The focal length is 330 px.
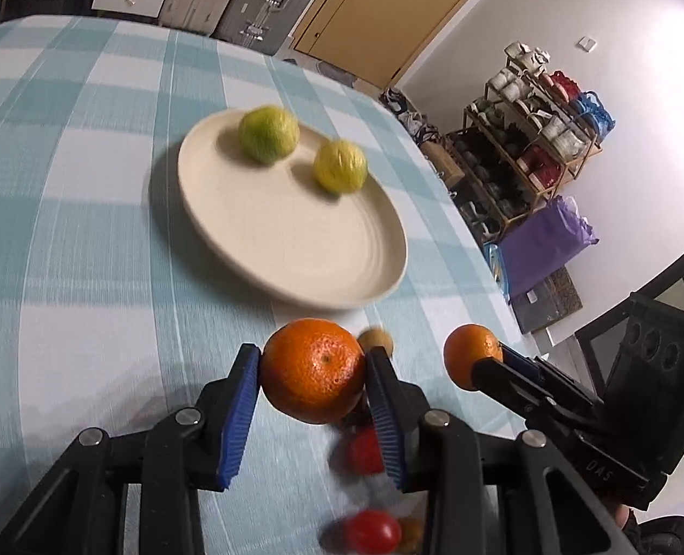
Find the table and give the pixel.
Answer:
(24,252)

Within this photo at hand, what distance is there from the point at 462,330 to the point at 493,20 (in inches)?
120.93

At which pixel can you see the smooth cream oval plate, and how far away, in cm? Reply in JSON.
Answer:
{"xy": [299, 252], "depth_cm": 24.3}

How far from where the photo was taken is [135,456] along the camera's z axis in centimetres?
6.1

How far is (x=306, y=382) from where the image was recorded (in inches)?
4.22

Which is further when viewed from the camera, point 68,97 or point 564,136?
point 564,136

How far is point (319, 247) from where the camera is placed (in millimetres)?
258

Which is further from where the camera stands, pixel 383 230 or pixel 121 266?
pixel 383 230

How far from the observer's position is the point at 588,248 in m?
1.425

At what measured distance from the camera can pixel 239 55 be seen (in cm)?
38.4

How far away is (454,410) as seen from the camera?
0.257 m

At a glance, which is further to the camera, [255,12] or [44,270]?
[255,12]

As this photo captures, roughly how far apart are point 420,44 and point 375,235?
301.5cm

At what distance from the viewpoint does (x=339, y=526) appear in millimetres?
151

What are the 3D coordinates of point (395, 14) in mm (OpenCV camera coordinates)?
(498, -2154, 2082)

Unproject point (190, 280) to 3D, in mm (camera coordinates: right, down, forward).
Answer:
(-88, 2, 181)

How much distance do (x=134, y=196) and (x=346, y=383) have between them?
0.177 m

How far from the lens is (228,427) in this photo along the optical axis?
0.074m

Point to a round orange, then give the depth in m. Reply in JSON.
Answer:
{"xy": [312, 378], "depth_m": 0.108}

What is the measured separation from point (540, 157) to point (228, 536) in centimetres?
182.9
